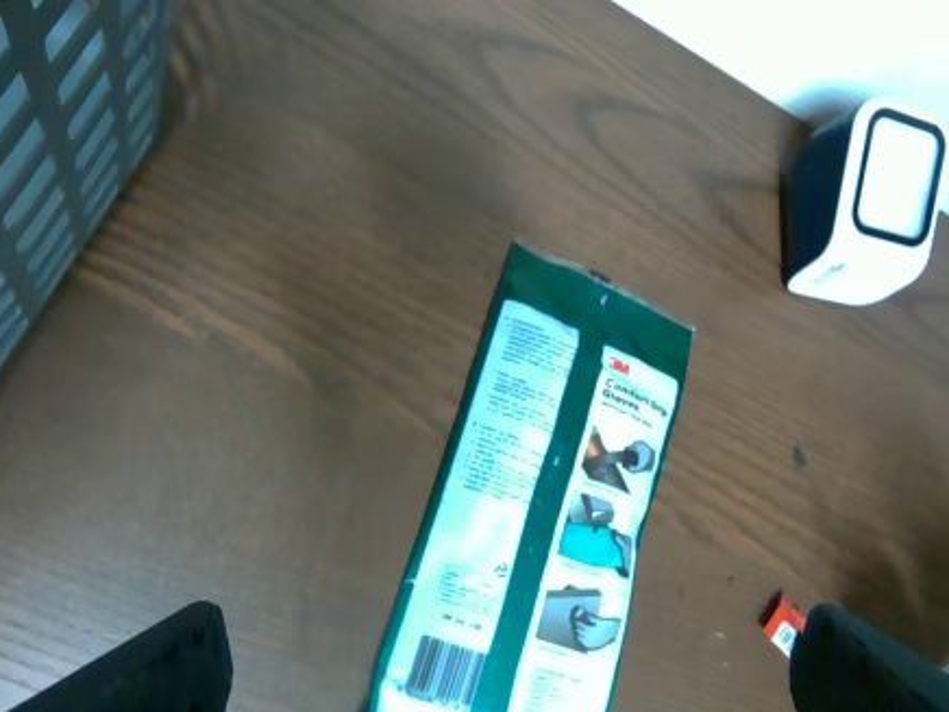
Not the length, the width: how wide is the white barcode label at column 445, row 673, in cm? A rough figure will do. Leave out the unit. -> 3
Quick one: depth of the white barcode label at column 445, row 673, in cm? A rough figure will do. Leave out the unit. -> 37
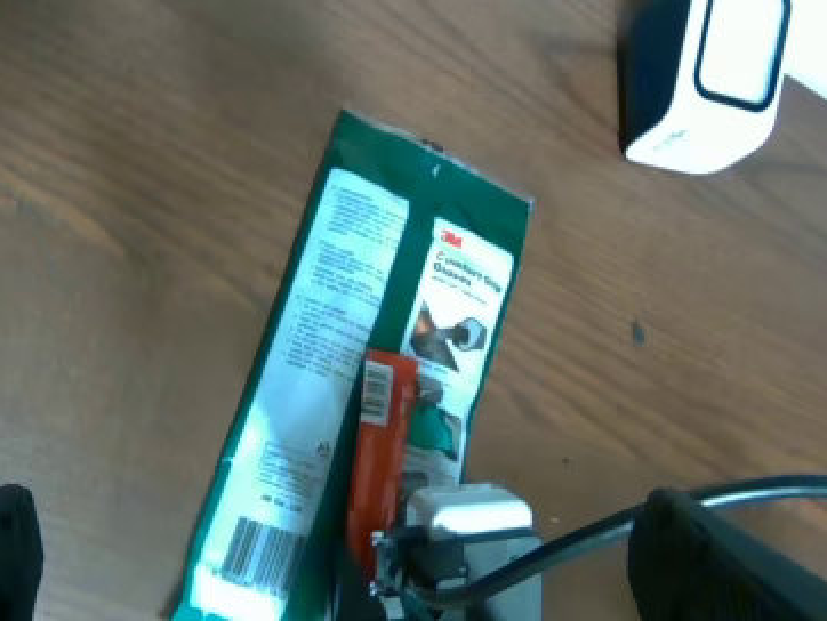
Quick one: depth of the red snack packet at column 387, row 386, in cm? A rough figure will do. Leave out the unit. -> 40
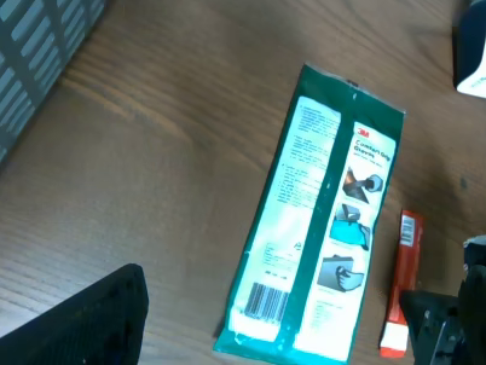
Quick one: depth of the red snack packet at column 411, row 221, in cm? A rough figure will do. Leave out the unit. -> 45
